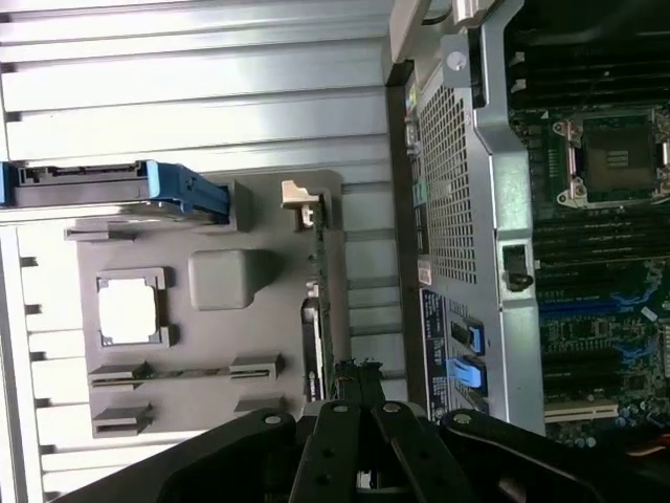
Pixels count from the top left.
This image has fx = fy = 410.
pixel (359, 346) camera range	345 millimetres.
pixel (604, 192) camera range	323 millimetres.
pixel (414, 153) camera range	305 millimetres.
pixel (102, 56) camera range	335 millimetres.
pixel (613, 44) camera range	319 millimetres.
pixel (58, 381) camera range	347 millimetres.
